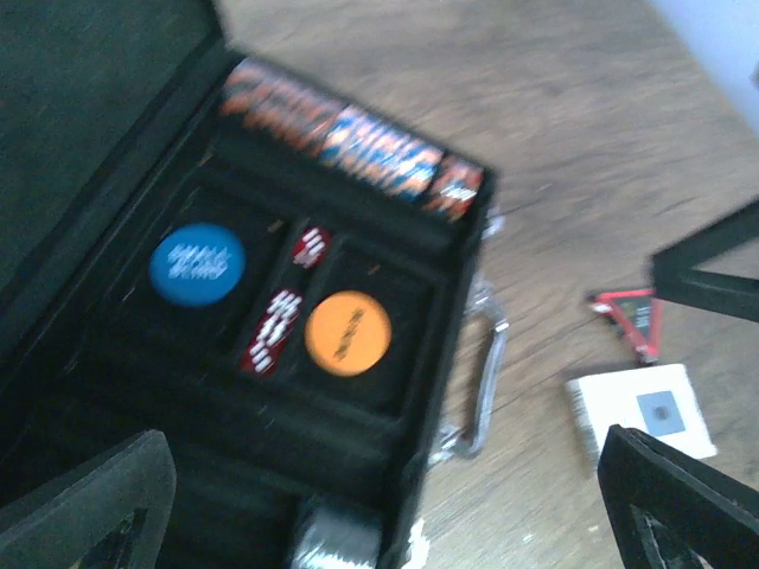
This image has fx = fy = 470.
Give the straight-line distance between the orange disc at column 349, row 326 and the tool tip.
Distance from the fingertips to the orange disc at column 349, row 326: 18.7 centimetres.
If the hand keeps moving straight where it points, how far until the fingertips are level with the blue disc at column 198, row 261?
The approach-axis offset between the TCP and the blue disc at column 198, row 261 is 17.8 centimetres.
lateral delta fingertips to the red-black triangle
The left/right displacement of the red-black triangle relative to the tool tip is 19.3 centimetres right.
